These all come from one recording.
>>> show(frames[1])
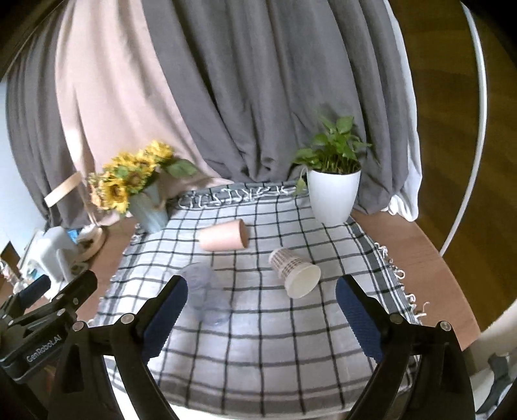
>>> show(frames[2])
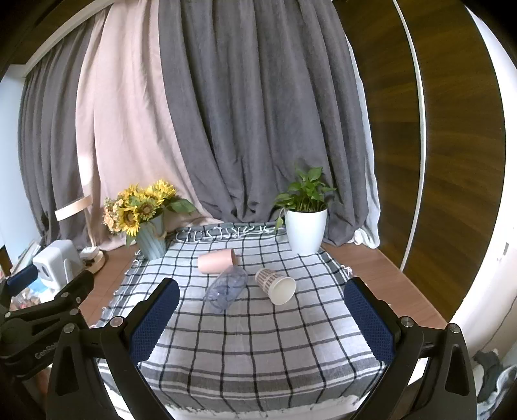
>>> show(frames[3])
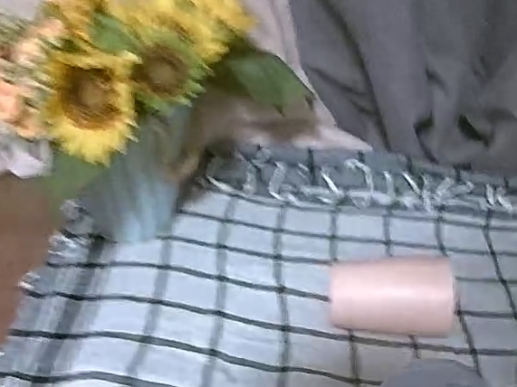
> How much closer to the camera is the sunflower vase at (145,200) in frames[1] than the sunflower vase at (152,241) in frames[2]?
11.8 cm
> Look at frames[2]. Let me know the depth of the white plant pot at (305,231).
59.5 cm
